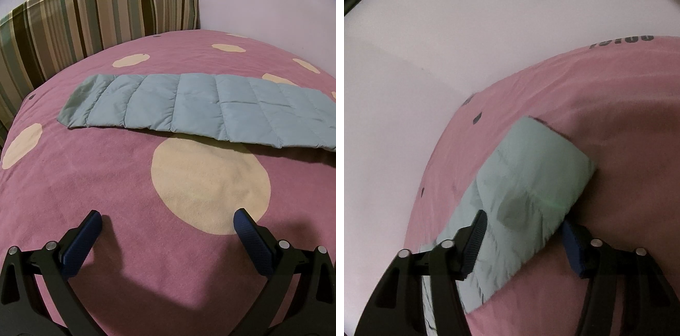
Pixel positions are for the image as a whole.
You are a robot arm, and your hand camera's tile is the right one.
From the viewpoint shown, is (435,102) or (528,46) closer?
(528,46)

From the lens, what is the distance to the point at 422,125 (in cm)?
60.7

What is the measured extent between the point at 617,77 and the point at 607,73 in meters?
0.02

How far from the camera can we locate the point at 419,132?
1.981 ft

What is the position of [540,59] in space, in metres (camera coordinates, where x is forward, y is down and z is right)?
(0.326, -0.270, 0.066)

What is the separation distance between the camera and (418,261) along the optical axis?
0.07m

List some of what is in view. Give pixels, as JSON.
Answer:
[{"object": "pale wall", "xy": [378, 129]}]

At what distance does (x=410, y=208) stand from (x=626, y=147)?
0.79 m

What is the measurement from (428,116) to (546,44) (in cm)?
56.6

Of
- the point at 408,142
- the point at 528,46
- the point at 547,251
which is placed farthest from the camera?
the point at 408,142

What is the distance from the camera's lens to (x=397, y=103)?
520 millimetres

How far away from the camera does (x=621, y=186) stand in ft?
0.34

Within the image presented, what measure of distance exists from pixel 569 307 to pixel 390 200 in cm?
75.7

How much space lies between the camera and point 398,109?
20.78 inches

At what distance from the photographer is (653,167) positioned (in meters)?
0.09

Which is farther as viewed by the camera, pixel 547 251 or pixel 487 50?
pixel 487 50

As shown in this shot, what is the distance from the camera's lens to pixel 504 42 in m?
0.30

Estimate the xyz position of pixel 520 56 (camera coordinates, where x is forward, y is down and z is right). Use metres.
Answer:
(0.338, -0.290, 0.017)
